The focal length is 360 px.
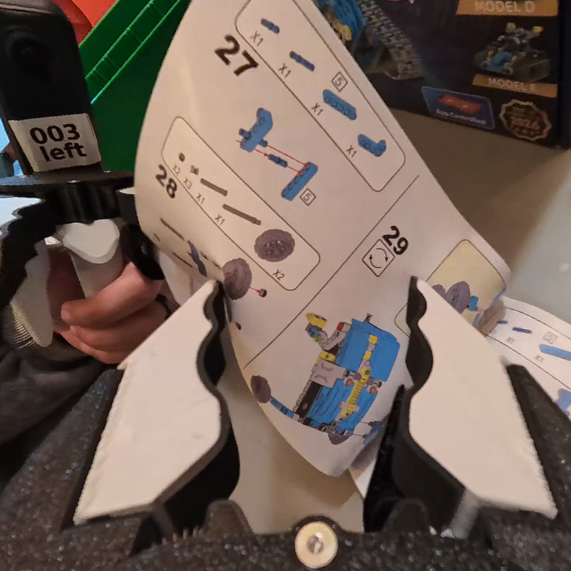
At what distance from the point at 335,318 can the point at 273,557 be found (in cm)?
9.7

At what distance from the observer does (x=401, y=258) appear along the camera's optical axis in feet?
0.46

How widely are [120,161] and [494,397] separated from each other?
43.8 cm

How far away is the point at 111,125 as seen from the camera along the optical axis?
1.298 feet

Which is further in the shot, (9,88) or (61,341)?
(61,341)

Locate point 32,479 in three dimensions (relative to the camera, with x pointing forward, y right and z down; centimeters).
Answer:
(6.7, -4.5, 3.5)

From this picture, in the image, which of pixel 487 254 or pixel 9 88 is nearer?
pixel 487 254

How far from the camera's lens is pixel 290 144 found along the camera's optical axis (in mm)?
126

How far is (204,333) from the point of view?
0.10 m

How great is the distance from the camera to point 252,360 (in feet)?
0.46

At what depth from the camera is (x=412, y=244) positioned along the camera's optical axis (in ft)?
0.46

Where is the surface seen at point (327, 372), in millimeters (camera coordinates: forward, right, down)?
(141, 18, 36)

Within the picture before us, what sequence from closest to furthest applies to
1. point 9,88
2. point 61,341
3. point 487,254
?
point 487,254 < point 9,88 < point 61,341

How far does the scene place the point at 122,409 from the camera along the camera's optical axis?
80mm

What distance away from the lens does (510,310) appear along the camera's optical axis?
16.8cm

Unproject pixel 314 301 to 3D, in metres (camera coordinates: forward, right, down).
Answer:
(0.136, 0.012, 0.007)

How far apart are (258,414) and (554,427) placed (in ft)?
0.64

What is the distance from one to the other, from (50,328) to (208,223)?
10.3 centimetres

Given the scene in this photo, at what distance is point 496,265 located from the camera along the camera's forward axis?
149 millimetres

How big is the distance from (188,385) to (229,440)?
0.063ft

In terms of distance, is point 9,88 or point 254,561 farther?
point 9,88

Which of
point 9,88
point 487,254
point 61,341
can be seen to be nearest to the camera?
point 487,254
